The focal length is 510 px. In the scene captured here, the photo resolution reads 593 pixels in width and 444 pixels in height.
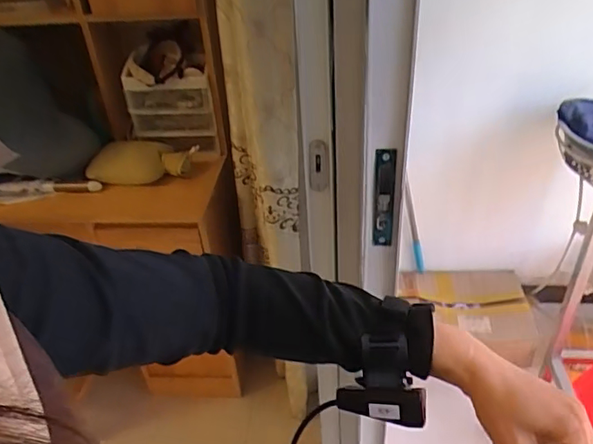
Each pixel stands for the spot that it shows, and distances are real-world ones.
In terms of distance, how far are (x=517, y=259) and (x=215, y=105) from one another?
1.077 meters

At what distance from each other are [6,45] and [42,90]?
0.111 meters

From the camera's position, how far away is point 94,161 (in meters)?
1.272

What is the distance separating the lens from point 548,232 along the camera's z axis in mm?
1534

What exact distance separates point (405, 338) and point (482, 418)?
7.9cm

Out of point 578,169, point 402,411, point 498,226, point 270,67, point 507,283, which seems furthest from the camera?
point 507,283

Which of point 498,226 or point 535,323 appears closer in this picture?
point 498,226

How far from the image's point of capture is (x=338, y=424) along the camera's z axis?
1.358 m

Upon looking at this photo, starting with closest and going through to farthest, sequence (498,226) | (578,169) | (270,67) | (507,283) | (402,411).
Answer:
1. (402,411)
2. (270,67)
3. (578,169)
4. (498,226)
5. (507,283)

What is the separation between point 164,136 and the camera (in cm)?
135.0

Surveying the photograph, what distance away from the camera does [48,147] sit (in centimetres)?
117.4

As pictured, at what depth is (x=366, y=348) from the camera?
392 millimetres

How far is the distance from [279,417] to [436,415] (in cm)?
44.7

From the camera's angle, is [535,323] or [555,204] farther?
[535,323]

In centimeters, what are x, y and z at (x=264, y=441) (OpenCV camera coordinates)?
(-9.1, 63.1, 146.3)

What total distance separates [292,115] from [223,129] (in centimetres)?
31.5

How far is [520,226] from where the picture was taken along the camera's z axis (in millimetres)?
1555

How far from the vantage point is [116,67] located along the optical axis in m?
1.364

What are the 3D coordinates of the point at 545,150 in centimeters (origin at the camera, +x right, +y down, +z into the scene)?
(68.0, -19.6, 138.4)

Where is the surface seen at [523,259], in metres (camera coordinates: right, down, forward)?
(0.734, 0.122, 1.641)

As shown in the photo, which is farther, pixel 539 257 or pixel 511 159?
pixel 539 257

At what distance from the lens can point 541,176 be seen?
1.414 m

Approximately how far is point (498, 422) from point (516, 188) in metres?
1.247
